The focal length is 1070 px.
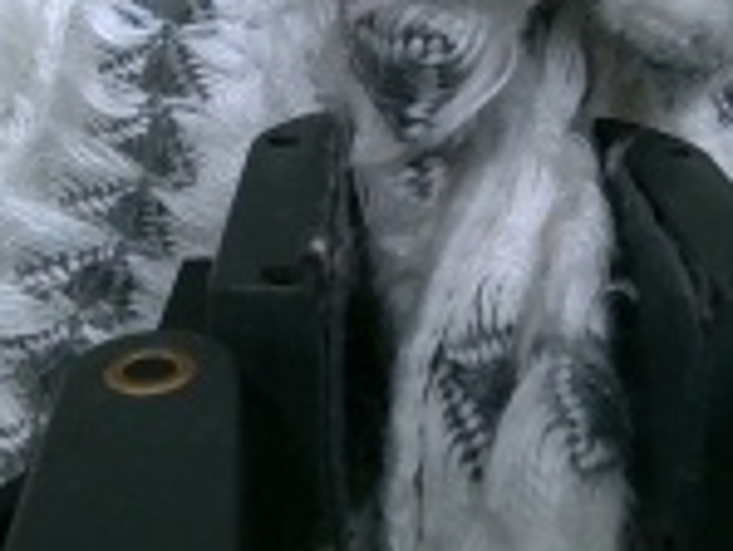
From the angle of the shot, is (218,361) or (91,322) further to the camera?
(91,322)

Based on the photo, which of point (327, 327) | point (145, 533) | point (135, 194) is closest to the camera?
point (145, 533)

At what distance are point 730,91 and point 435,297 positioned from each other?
1.49 inches

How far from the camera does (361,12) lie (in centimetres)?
9.1

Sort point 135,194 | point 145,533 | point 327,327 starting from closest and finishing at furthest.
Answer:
point 145,533
point 327,327
point 135,194

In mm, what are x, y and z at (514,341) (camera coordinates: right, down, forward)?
(12, 5, 86)

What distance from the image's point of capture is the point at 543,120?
0.093 metres

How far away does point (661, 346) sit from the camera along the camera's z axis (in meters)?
0.081

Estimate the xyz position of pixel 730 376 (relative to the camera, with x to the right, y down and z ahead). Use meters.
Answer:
(0.026, 0.007, 0.076)

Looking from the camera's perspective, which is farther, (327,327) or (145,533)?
(327,327)

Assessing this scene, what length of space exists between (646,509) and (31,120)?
0.216ft

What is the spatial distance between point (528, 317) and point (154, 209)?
0.123 feet

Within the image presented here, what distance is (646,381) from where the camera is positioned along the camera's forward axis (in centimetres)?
8.4

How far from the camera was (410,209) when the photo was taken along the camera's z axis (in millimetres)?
94

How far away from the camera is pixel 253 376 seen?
0.255 ft

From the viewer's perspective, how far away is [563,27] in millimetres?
94

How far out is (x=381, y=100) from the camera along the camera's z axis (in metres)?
0.093

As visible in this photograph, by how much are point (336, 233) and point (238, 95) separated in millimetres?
27

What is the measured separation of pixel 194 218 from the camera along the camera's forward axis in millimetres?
101

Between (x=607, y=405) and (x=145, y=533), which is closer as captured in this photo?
(x=145, y=533)

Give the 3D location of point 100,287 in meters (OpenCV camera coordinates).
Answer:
(-0.024, 0.001, 0.098)

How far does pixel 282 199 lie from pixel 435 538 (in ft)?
0.096
